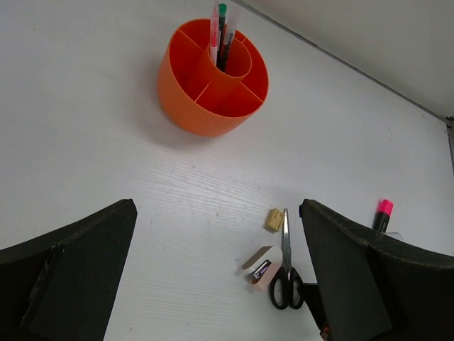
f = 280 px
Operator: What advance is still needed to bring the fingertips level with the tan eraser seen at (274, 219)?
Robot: approximately 14.3 cm
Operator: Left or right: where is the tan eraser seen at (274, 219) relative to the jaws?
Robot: right
